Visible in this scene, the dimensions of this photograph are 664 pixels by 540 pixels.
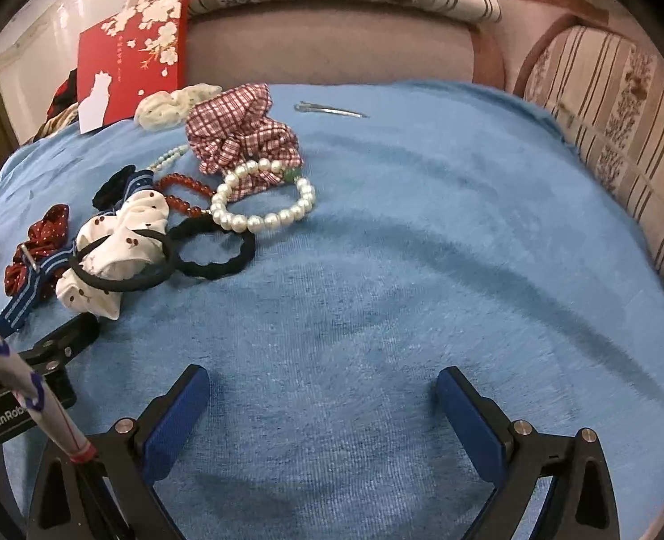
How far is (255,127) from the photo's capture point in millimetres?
175

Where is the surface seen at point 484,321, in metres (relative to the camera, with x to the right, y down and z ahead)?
(0.079, 0.025, 0.124)

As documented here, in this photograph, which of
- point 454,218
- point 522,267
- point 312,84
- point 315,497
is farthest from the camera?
point 312,84

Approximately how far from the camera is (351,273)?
0.140m

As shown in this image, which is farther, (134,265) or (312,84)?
(312,84)

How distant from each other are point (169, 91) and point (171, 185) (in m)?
0.306

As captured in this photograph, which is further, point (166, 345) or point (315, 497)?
point (166, 345)

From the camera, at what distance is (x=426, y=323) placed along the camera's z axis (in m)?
0.123

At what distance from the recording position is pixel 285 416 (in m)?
0.095

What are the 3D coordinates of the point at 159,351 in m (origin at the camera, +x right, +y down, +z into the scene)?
(-0.082, 0.038, 0.108)

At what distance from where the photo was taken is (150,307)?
0.401 ft

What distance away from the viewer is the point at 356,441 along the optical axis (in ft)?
0.294

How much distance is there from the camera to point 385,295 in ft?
0.433

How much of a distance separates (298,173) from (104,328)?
0.533 feet

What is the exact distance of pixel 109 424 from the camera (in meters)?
0.081

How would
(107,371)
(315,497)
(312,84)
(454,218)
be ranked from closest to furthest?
1. (315,497)
2. (107,371)
3. (454,218)
4. (312,84)

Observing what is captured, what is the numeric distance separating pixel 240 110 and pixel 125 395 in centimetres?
18.8

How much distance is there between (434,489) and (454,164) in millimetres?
225

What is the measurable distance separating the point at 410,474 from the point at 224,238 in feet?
0.502

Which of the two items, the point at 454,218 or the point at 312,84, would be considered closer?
the point at 454,218

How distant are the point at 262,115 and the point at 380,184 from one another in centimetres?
10.2

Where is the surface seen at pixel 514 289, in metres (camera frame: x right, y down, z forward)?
(0.105, 0.009, 0.132)

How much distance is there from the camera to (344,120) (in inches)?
10.26
